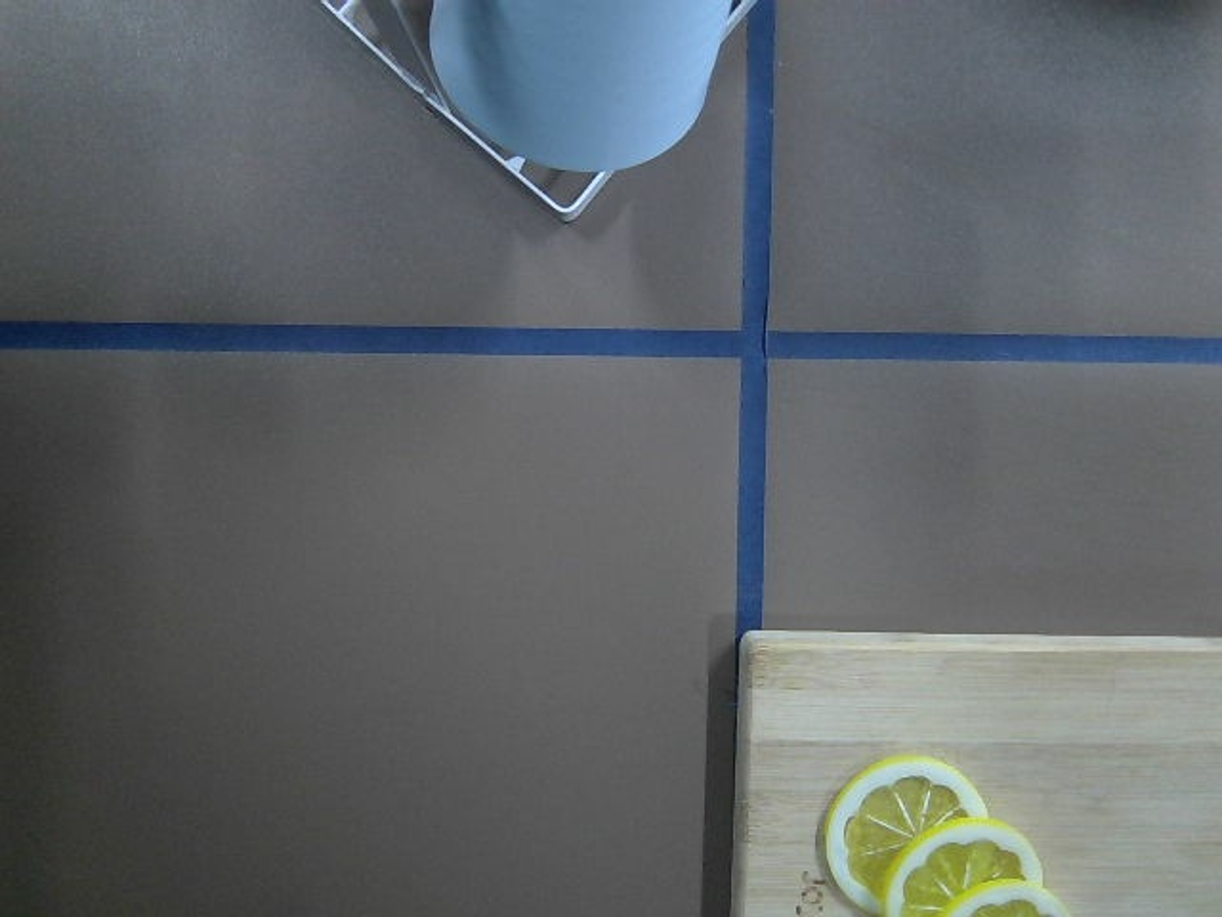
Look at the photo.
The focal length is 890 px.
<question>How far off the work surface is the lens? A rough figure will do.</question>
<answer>33 centimeters.</answer>
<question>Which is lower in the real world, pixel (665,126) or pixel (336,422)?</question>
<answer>Pixel (336,422).</answer>
